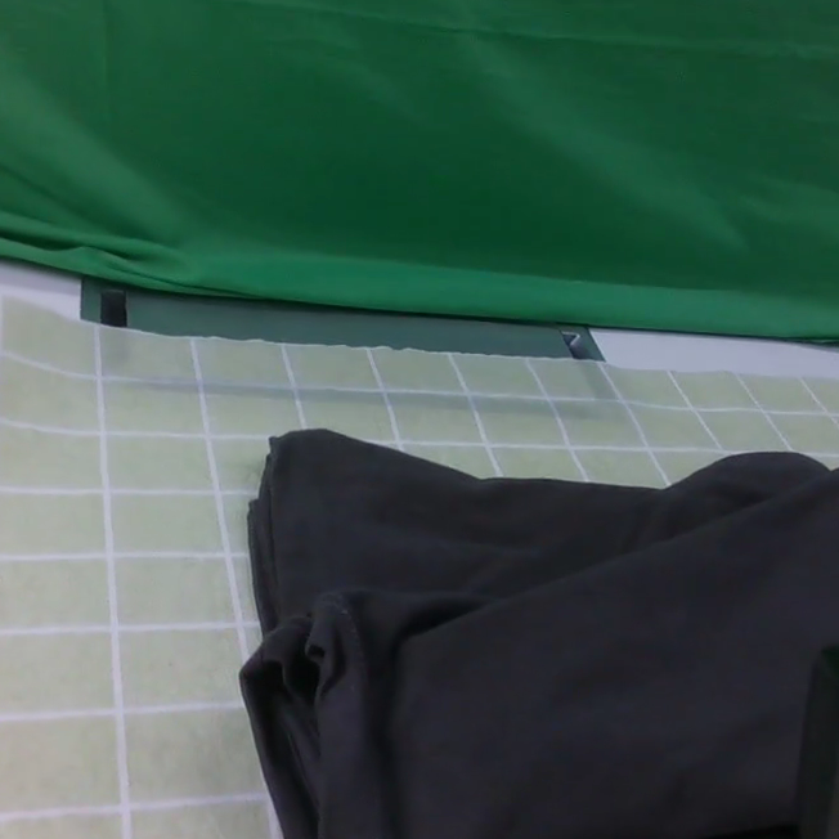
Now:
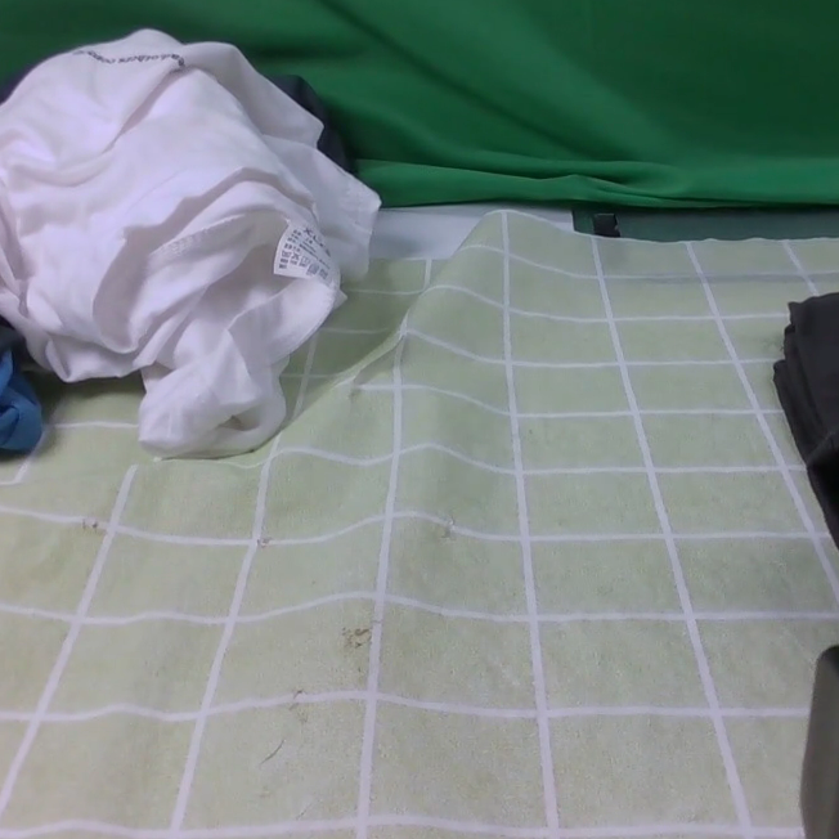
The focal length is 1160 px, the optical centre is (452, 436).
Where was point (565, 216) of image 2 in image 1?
[73, 289]
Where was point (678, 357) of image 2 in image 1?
[163, 485]
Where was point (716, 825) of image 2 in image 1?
out of view
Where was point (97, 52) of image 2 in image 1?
out of view
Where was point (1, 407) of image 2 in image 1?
out of view
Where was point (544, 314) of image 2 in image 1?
[33, 424]
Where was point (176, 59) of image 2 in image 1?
out of view
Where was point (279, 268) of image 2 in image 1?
out of view
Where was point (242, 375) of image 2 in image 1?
out of view
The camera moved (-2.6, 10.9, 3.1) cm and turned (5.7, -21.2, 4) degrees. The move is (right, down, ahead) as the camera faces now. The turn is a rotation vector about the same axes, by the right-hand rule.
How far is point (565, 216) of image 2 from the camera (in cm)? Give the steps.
Match in image 1: (73, 289)
Lens distortion: small
Corrected for the turn = (73, 289) rotated by (-5.7, 21.2, -4) degrees = (511, 421)
Shift in y = 421 - 216 = 205 px
Pixels from centre = 421 - 436 = -15 px
Depth = (focal length × move down - pixels from centre × move ahead) / shift = (1160 × 10.9 - (-15) × 3.1) / 205 = (12644 - (-46.5)) / 205 = 12690.5 / 205 = 61.9 cm
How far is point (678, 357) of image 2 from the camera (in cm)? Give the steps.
Match in image 1: (163, 485)
Lens distortion: small
Corrected for the turn = (163, 485) rotated by (-5.7, 21.2, -4) degrees = (606, 605)
Shift in y = 605 - 357 = 248 px
Pixels from centre = 605 - 436 = 169 px
Depth = (focal length × move down - pixels from centre × move ahead) / shift = (1160 × 10.9 - 169 × 3.1) / 248 = (12644 - 523.9) / 248 = 12120.1 / 248 = 48.9 cm
